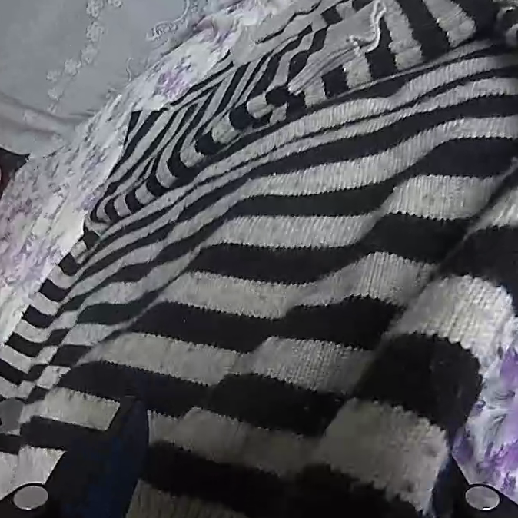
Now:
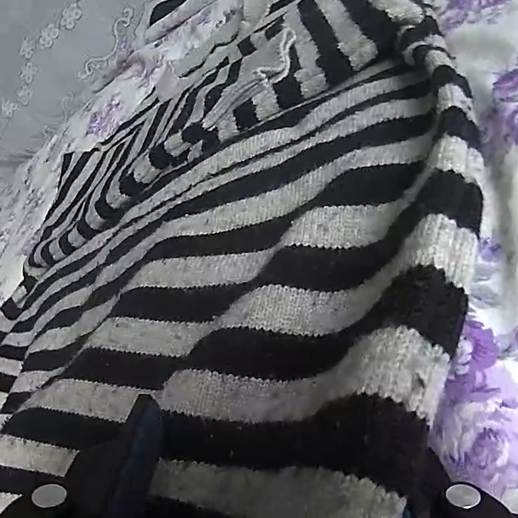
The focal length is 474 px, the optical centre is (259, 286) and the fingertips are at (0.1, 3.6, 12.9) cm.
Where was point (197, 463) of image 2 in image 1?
[289, 428]
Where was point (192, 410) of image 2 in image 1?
[286, 376]
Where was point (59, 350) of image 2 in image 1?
[123, 305]
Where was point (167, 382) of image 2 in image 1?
[258, 343]
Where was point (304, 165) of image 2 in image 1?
[402, 133]
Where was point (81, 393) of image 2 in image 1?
[152, 349]
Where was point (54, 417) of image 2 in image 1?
[120, 372]
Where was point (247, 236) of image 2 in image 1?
[341, 199]
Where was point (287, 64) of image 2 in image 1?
[377, 36]
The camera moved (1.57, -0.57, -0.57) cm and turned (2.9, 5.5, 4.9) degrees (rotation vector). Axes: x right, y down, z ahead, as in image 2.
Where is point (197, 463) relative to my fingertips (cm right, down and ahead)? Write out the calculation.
Same point in image 1: (289, 428)
Lens distortion: too large to triangulate
Estimated depth ~ 12.1 cm
Right of the camera ~ -1.7 cm
Down from the camera ~ 4.8 cm
From the fingertips = (right, down, depth) - fingertips = (-1.7, 4.8, 12.1) - (0.1, 3.6, 12.9) = (-1.8, 1.2, -0.8) cm
Between the fingers? yes
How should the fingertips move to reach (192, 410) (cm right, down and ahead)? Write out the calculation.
Same point in image 1: (286, 376)
Lens distortion: small
Without the rotation = (286, 376) rotated by (-2.9, -5.5, -4.9) degrees = (249, 400)
Disparity in x = 249 - 192 = 57 px
Pixels from centre = 249 - 259 = -10 px
Depth = (focal length * move right - pixels from centre * move ahead) / disparity = (474 * 1.57 - (-10) * (-0.57)) / 57 = (744.18 - 5.7) / 57 = 738.48 / 57 = 13.0 cm
Right of the camera = (x - centre x) * depth / focal length = (192 - 259) * 13.0 / 474 = -1.8 cm
Down from the camera = (y - centre y) * depth / focal length = (410 - 286) * 13.0 / 474 = 3.4 cm
From the fingertips = (right, down, depth) - fingertips = (-1.8, 3.4, 13.0) - (0.1, 3.6, 12.9) = (-1.9, -0.2, 0.1) cm
Between the fingers? yes
